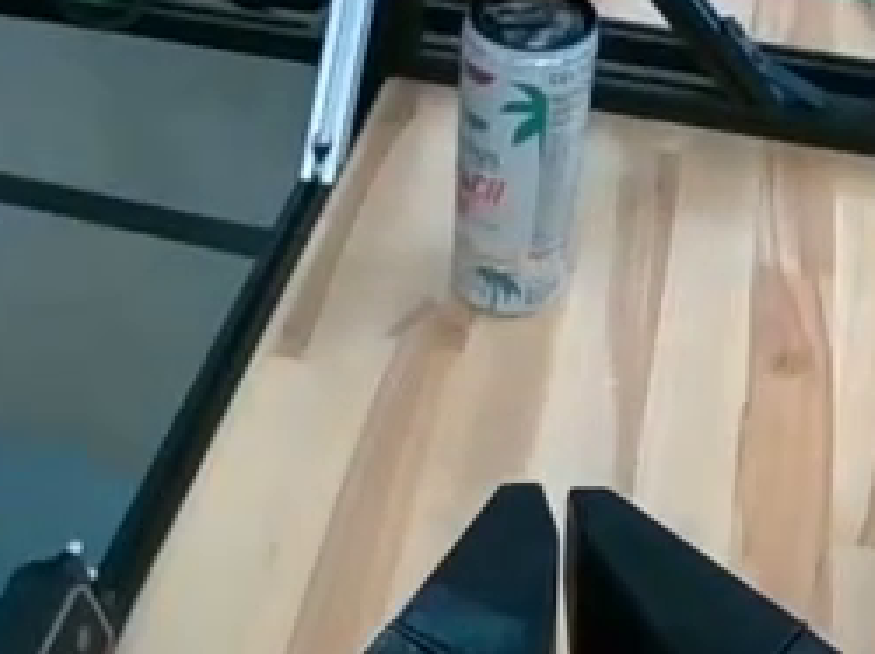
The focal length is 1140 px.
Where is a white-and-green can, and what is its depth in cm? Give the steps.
Position in the image: (530, 26)
Endpoints: (459, 142), (578, 151)
Span in the image = sqrt((578 - 459)^2 + (151 - 142)^2) = 119 px
True span: about 5.2 cm
Distance from the camera = focal length * true span / span in the image = 1140 * 5.2 / 119 = 49.8 cm
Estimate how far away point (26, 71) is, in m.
2.167
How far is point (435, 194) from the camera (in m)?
0.633
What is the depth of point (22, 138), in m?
2.031
